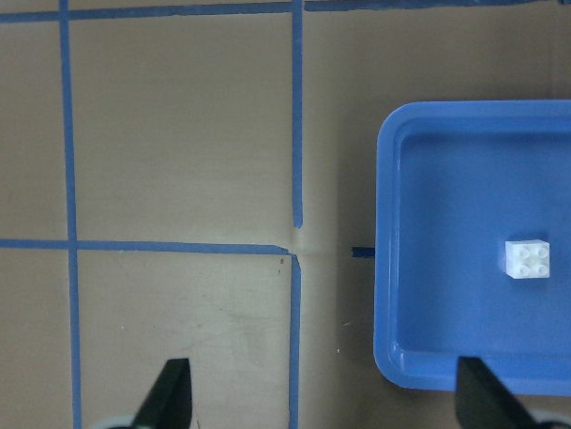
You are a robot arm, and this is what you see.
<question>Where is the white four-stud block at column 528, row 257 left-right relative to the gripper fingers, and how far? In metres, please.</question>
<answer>That's 0.204 metres right.</answer>
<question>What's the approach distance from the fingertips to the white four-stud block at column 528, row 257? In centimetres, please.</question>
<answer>Approx. 23.5 centimetres.</answer>
